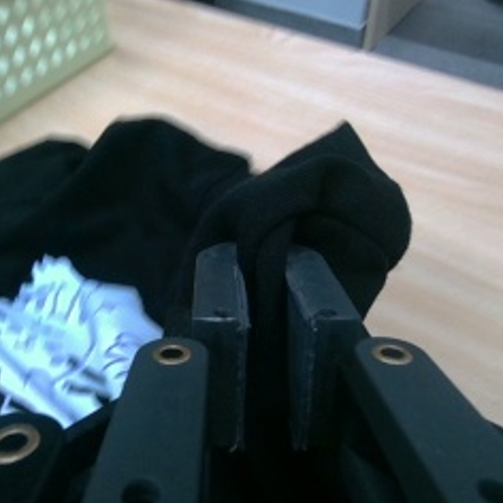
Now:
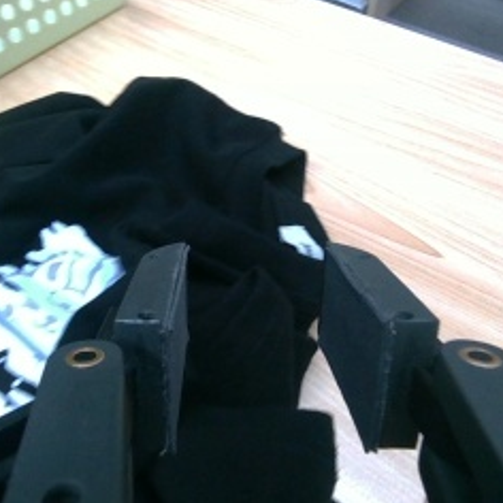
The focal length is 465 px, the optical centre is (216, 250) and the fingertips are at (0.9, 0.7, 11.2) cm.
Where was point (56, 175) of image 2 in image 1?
[44, 214]
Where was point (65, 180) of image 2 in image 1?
[52, 218]
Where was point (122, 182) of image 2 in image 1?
[103, 216]
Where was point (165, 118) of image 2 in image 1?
[140, 156]
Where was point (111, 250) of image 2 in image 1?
[93, 278]
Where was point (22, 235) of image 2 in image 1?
[15, 269]
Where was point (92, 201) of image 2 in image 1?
[77, 236]
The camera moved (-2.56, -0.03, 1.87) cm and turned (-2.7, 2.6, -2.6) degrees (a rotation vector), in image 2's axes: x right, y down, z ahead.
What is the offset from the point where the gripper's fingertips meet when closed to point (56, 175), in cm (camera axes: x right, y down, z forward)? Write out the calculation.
Same point in image 1: (44, 214)
Lens distortion: small
Corrected for the turn = (44, 214) rotated by (2.7, -2.6, 2.6) degrees = (21, 183)
Disparity in x = 21 - 56 = -35 px
Pixels from centre = 21 - 216 = -195 px
Depth = (focal length · move right - pixels from centre · move ahead) / disparity = (465 · (-2.56) - (-195) · 1.87) / (-35) = (-1190.4 - (-364.65)) / (-35) = -825.75 / (-35) = 23.6 cm
Right of the camera = (x - centre x) · depth / focal length = (56 - 216) · 23.6 / 465 = -8.1 cm
Down from the camera = (y - centre y) · depth / focal length = (175 - 250) · 23.6 / 465 = -3.8 cm
From the fingertips = (right, down, depth) - fingertips = (-8.1, -3.8, 23.6) - (0.9, 0.7, 11.2) = (-9.0, -4.5, 12.4) cm
Between the fingers? no
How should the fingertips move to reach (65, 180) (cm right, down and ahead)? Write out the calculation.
Same point in image 1: (52, 218)
Lens distortion: small
Corrected for the turn = (52, 218) rotated by (2.7, -2.6, 2.6) degrees = (29, 187)
Disparity in x = 29 - 65 = -36 px
Pixels from centre = 29 - 216 = -187 px
Depth = (focal length · move right - pixels from centre · move ahead) / disparity = (465 · (-2.56) - (-187) · 1.87) / (-36) = (-1190.4 - (-349.69)) / (-36) = -840.71 / (-36) = 23.4 cm
Right of the camera = (x - centre x) · depth / focal length = (65 - 216) · 23.4 / 465 = -7.6 cm
Down from the camera = (y - centre y) · depth / focal length = (180 - 250) · 23.4 / 465 = -3.5 cm
From the fingertips = (right, down, depth) - fingertips = (-7.6, -3.5, 23.4) - (0.9, 0.7, 11.2) = (-8.5, -4.2, 12.2) cm
Between the fingers? no
